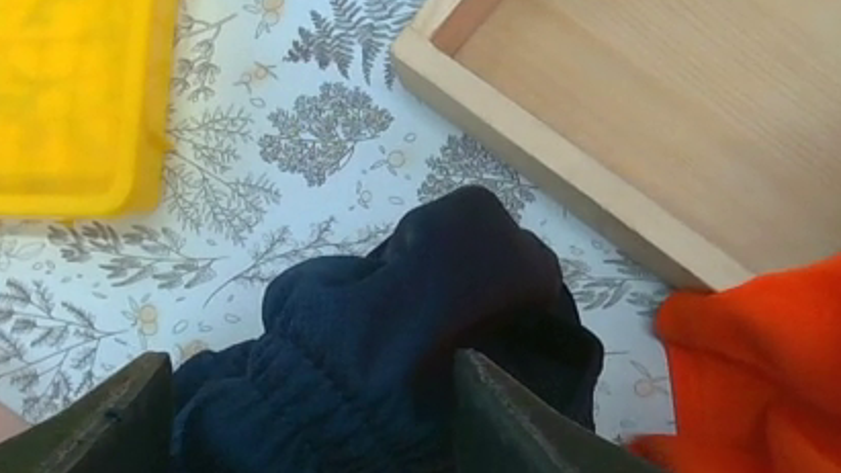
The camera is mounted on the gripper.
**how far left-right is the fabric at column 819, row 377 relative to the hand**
right: 20.4 centimetres

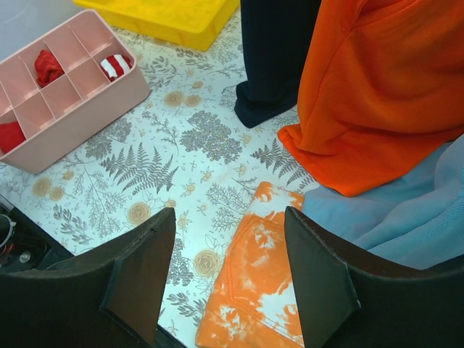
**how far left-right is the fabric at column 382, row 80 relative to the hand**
right: 15.8 centimetres

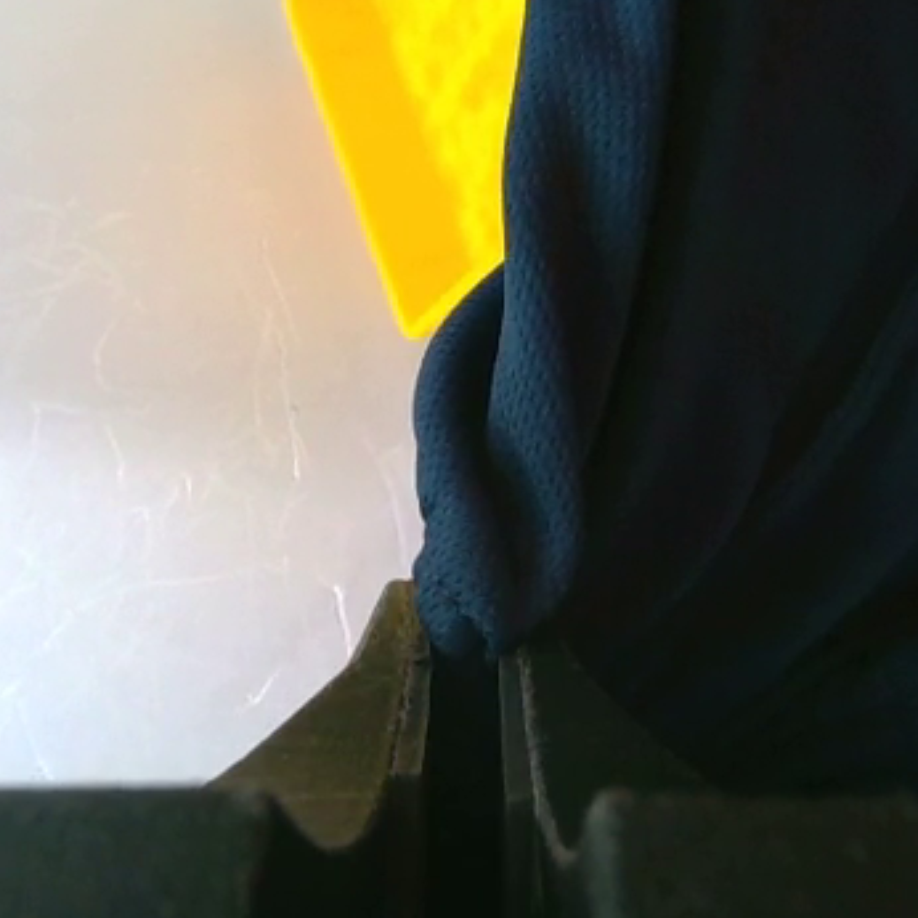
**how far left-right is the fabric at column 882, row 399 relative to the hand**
right: 7.2 centimetres

